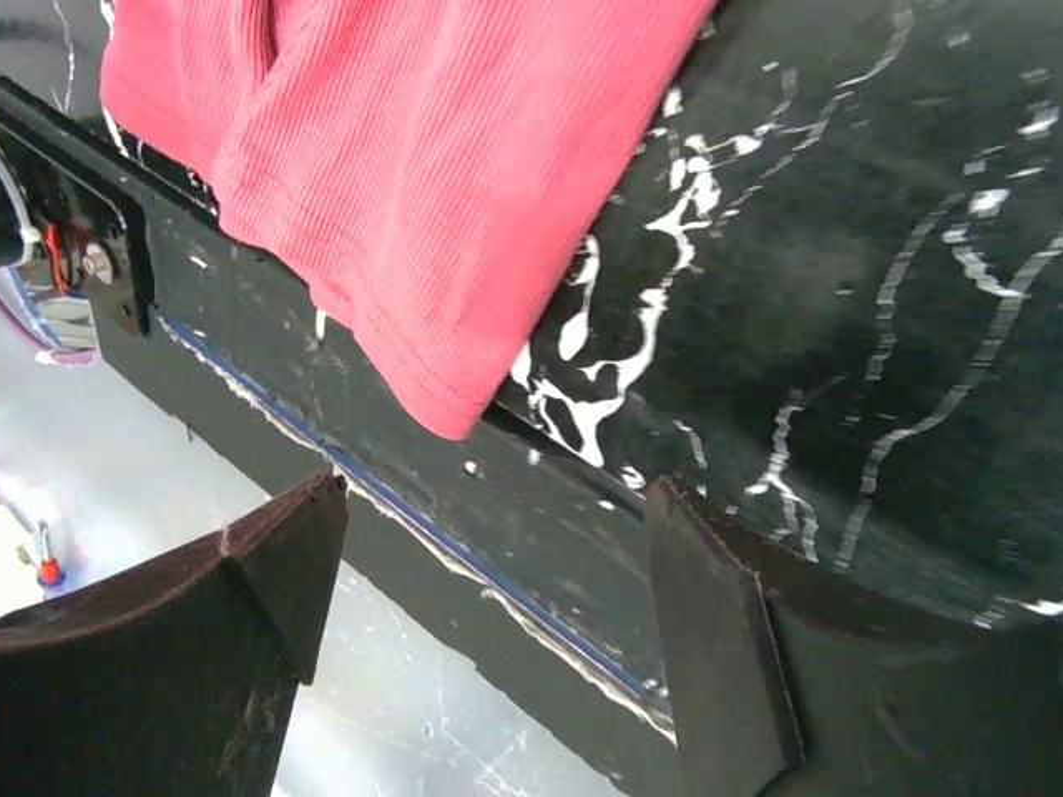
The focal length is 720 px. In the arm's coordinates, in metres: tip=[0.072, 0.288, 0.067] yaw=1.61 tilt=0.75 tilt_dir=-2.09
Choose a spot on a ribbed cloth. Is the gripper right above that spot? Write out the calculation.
Ribbed cloth: pixel (406, 133)
Where the gripper would land: (627, 391)
Offset right in the picture: about -0.061 m
Offset up in the picture: about 0.059 m
Picture right, in the arm's axes = (cos(yaw), sin(yaw)) = (cos(1.61), sin(1.61)) = (-0.039, 0.999)
Picture up, in the arm's axes = (-sin(yaw), cos(yaw)) = (-0.999, -0.039)
Move = offset right * picture right + offset up * picture up = -0.061 * (-0.039, 0.999) + 0.059 * (-0.999, -0.039) = (-0.057, -0.063) m
Target = tip + move = (0.072, 0.288) + (-0.057, -0.063) = (0.015, 0.225) m
Length of the move = sqrt((-0.057)^2 + (-0.063)^2) = 0.085 m
Lined up (within 0.02 m)? 0.085 >= 0.02, so no
